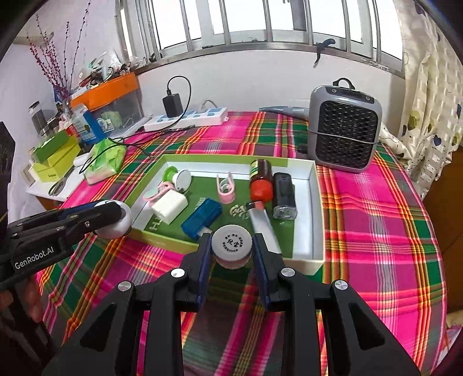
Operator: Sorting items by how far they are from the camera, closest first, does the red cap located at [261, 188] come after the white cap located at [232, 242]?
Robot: yes
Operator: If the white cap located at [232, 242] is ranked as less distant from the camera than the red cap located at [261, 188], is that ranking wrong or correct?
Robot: correct
